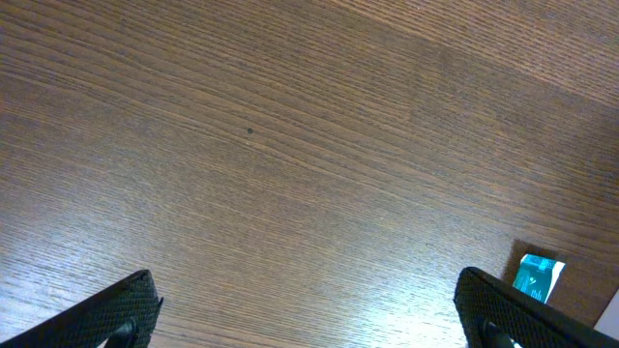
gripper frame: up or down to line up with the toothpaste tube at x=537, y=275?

down

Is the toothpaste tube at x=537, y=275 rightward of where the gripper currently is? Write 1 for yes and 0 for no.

1

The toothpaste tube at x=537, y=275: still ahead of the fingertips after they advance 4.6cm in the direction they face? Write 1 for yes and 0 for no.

1

